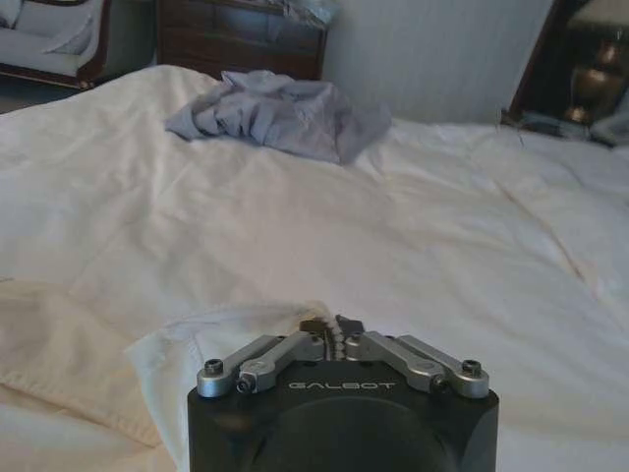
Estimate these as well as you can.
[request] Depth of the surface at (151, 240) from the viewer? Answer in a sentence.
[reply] The depth is 459 mm.
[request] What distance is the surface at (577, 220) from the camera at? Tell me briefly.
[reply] 633 mm, roughly.
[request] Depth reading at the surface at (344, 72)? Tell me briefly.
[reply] 3088 mm.
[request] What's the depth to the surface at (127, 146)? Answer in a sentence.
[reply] That's 702 mm.
